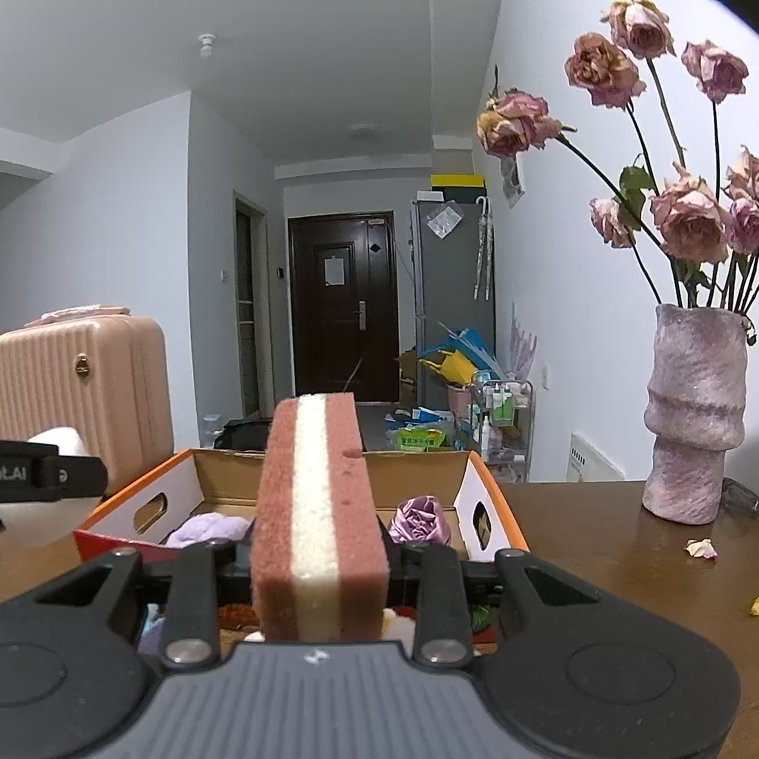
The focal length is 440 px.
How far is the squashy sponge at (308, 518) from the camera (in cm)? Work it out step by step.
Real size ≈ 2.9 cm
Edges: (256, 520), (376, 516)
Apparent size = √((376 − 256)² + (520 − 516)²) = 120 px
Distance = focal length × real size / apparent size = 440 × 2.9 / 120 = 10.6 cm
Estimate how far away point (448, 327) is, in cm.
286.8
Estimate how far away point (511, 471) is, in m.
1.960
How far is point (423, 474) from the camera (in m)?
0.470
